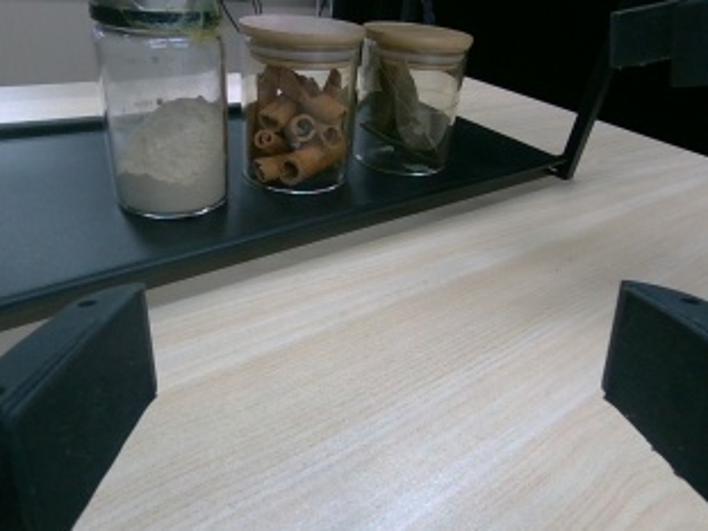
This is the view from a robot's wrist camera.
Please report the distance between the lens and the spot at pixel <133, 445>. It's about 0.154 meters away.
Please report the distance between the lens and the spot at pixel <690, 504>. It's about 0.159 meters away.
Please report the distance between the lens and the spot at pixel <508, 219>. It's about 0.324 meters away.
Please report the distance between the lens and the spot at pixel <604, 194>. It's about 0.376 meters away.
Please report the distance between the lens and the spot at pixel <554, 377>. It's about 0.203 meters away.
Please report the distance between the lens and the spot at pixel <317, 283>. It's about 0.240 meters away.
